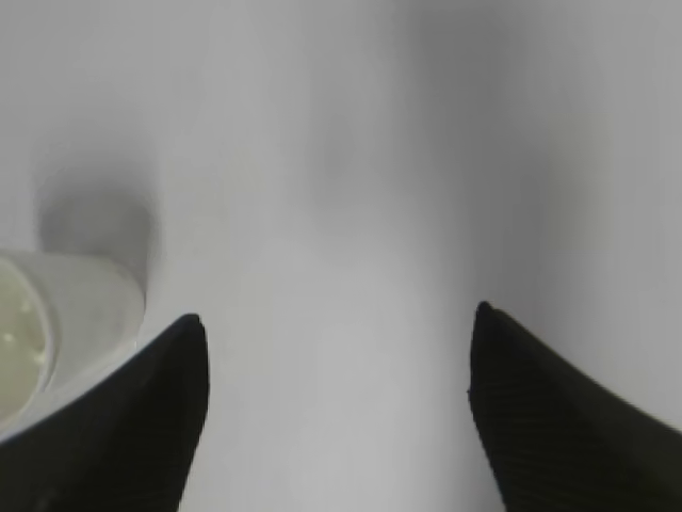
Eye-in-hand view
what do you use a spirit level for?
checking if a surface is level
distance camera the spot at pixel (535, 110)
Report lengths in mm. Digits only.
259
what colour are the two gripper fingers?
the gripper fingers are black.
The spot at pixel (305, 95) and the paper cup seen at (64, 310): distance? Report lengths in mm. Digits only.
151
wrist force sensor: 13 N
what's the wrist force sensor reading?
13 newtons
Does the camera see the spot at pixel (615, 214) at a greater distance than the paper cup seen at (64, 310)?
yes
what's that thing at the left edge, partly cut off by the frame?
it looks like a white cup.
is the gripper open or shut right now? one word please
open
